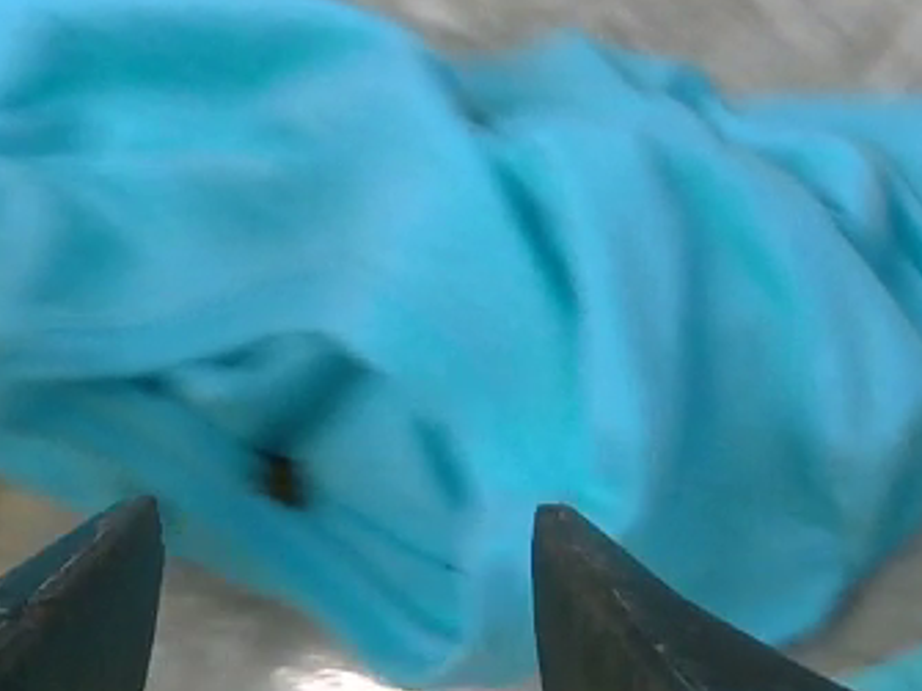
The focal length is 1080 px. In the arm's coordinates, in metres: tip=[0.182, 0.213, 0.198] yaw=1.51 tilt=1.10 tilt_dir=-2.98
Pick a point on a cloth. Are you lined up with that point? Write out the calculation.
Cloth: pixel (196, 235)
Going straight down, the gripper lands at: (625, 566)
Offset right in the picture ≈ -0.116 m
Offset up in the picture ≈ 0.100 m
Picture right, in the arm's axes = (cos(yaw), sin(yaw)) = (cos(1.51), sin(1.51)) = (0.061, 0.998)
Picture up, in the arm's axes = (-sin(yaw), cos(yaw)) = (-0.998, 0.061)
Move = offset right × picture right + offset up × picture up = -0.116 × (0.061, 0.998) + 0.100 × (-0.998, 0.061) = (-0.107, -0.110) m
Goal = tip + move = (0.182, 0.213) + (-0.107, -0.110) = (0.075, 0.103) m
Distance to move = √((-0.107)² + (-0.110)²) = 0.153 m
Lined up (within 0.02 m)? 0.153 ≥ 0.02, so no
